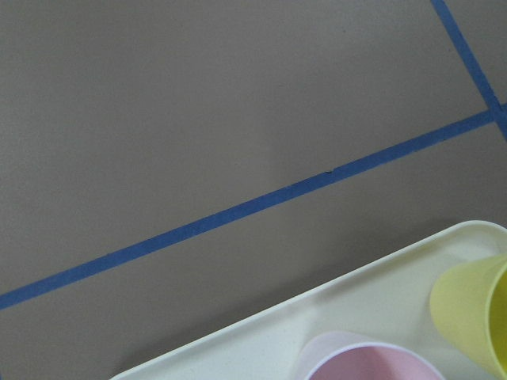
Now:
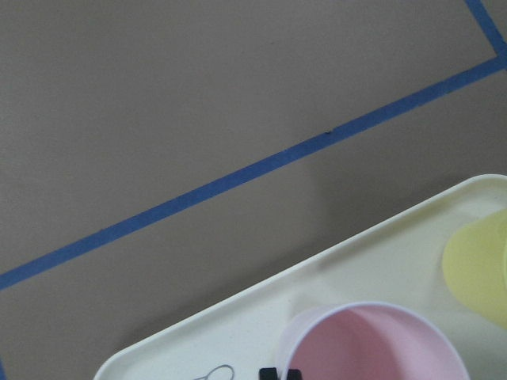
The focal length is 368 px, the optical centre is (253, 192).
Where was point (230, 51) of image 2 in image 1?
[240, 89]
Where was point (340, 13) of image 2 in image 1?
[345, 60]
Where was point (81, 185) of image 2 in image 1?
[91, 209]
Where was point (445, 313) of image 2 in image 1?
[432, 349]
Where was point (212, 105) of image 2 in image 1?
[221, 139]
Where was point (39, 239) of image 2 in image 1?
[47, 259]
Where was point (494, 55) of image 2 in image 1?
[486, 108]
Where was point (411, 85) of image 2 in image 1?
[408, 132]
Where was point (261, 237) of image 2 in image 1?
[262, 268]
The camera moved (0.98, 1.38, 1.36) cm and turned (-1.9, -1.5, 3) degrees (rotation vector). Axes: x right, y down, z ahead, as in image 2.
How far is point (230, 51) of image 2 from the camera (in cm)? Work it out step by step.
Match in image 1: (240, 89)
Lens distortion: small
Corrected for the turn = (240, 89) rotated by (1.9, 1.5, -3) degrees = (244, 76)
Parallax in y = 76 − 51 = 25 px
Pixels from centre = 76 − 192 = -116 px
Depth = (focal length × move down − pixels from centre × move ahead) / parallax = (368 × 1.38 − (-116) × 1.36) / 25 = (507.84 − (-157.76)) / 25 = 665.6 / 25 = 26.6 cm
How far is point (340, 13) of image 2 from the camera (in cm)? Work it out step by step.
Match in image 1: (345, 60)
Lens distortion: small
Corrected for the turn = (345, 60) rotated by (1.9, 1.5, -3) degrees = (349, 40)
Parallax in y = 40 − 13 = 27 px
Pixels from centre = 40 − 192 = -152 px
Depth = (focal length × move down − pixels from centre × move ahead) / parallax = (368 × 1.38 − (-152) × 1.36) / 27 = (507.84 − (-206.72)) / 27 = 714.56 / 27 = 26.5 cm
